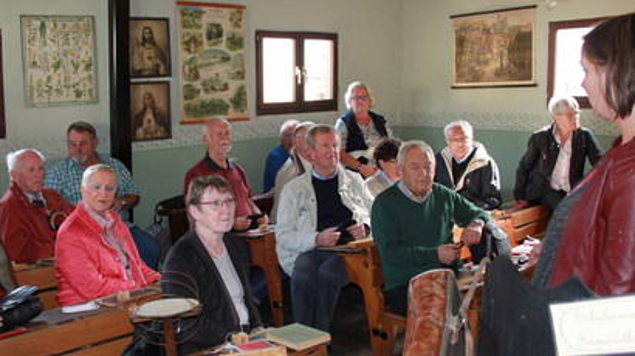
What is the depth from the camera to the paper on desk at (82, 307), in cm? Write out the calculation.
Edge pixels: (61, 311), (99, 304)
Real size across the line of sight ≈ 18.3 cm
Size in the image = √((99 - 61)² + (311 - 304)²) = 39 px
Focal length ≈ 720 px
Distance = focal length · real size / size in the image = 720 · 18.3 / 39 = 337.8 cm
